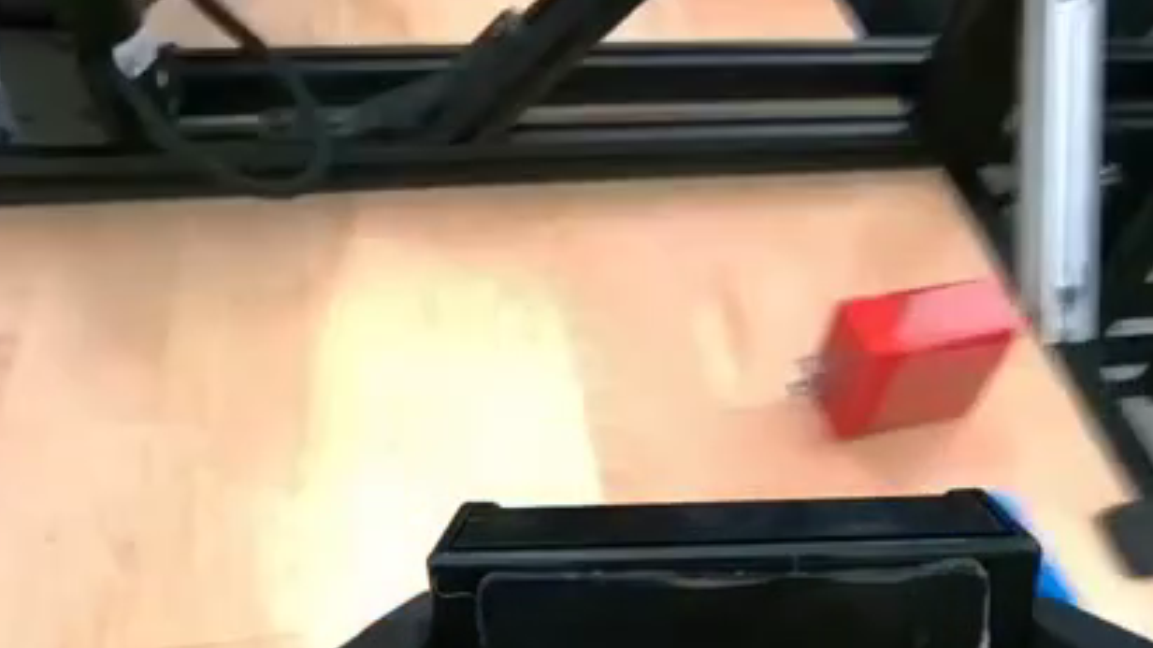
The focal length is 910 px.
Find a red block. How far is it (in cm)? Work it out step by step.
Location: (918, 340)
Opposite edges: (819, 375), (1012, 338)
Size in the image = √((1012 − 819)² + (375 − 338)²) = 197 px
True size ≈ 6.4 cm
Depth = focal length × true size / size in the image = 910 × 6.4 / 197 = 29.6 cm
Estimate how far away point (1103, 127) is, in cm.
42.2
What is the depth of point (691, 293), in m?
0.355
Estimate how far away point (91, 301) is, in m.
0.320
